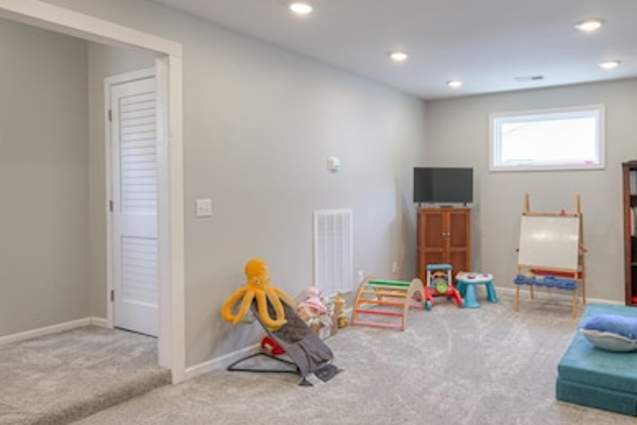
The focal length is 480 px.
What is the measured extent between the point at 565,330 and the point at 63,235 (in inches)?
175

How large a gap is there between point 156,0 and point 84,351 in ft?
8.33

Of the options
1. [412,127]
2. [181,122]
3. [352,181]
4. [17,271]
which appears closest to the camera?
[181,122]

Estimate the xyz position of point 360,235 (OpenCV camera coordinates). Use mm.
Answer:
(471, 241, 5169)

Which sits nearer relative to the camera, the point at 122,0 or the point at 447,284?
the point at 122,0

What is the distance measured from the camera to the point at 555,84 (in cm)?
505

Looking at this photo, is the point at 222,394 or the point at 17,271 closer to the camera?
the point at 222,394

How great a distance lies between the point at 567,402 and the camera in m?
2.74

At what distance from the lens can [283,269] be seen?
425 centimetres

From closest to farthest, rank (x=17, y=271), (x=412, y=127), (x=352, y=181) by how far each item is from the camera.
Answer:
(x=17, y=271)
(x=352, y=181)
(x=412, y=127)

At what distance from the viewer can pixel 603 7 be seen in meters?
2.85

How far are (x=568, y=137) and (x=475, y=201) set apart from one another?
1335 mm

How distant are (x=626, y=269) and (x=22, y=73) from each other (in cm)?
565

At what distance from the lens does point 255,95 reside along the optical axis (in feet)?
13.0

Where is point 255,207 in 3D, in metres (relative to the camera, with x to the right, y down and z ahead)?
(-0.47, -0.05, 4.00)

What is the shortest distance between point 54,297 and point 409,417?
3220mm

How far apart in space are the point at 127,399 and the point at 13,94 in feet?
8.44

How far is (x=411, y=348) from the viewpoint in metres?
3.88

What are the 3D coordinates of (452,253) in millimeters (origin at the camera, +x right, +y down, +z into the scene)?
(1598, 485, 5568)

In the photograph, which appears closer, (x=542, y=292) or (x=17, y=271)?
(x=17, y=271)

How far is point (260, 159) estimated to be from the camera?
13.3 feet

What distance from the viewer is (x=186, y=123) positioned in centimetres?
347

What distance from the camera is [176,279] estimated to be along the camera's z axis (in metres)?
3.43
